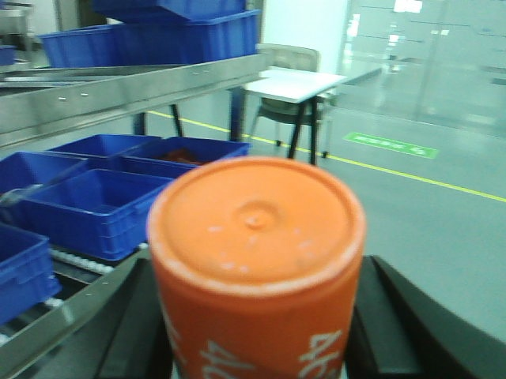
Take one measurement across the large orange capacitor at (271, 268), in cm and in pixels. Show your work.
Actual size ≈ 4.2 cm
Edges: (153, 268), (360, 268)
Size in pixels = 360 - 153 = 207 px
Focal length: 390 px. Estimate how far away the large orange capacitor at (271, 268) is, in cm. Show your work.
Depth = focal length · actual size / size in pixels = 390 · 4.2 / 207 = 7.9 cm
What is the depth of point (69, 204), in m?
1.268
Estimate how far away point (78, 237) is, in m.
1.117
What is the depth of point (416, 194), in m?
3.598
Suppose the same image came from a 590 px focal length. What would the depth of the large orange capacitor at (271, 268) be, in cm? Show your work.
Depth = focal length · actual size / size in pixels = 590 · 4.2 / 207 = 12.0 cm
